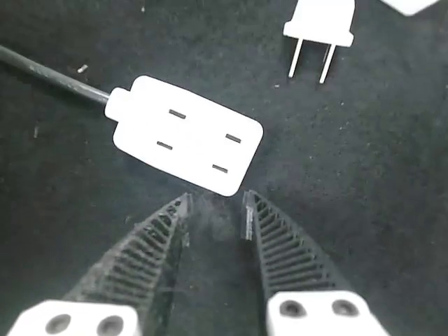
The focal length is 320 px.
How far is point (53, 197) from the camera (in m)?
0.136
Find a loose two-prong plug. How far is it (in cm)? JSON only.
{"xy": [319, 24], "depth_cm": 11.4}
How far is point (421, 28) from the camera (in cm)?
12.7
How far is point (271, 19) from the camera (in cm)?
12.5
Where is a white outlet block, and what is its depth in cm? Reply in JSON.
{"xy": [185, 143], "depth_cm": 12.0}
